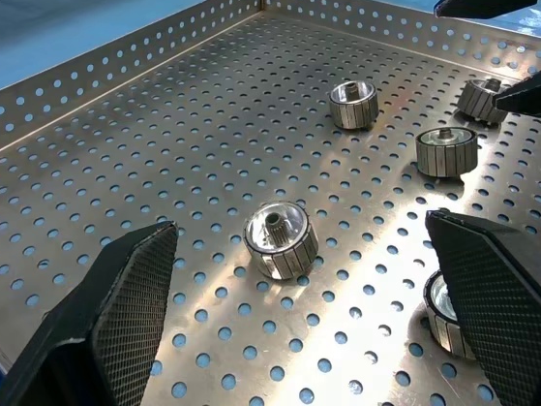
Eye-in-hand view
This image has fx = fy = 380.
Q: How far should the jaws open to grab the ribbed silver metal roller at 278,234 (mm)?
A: 36 mm.
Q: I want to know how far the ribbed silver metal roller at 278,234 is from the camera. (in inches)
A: 8.1 in.
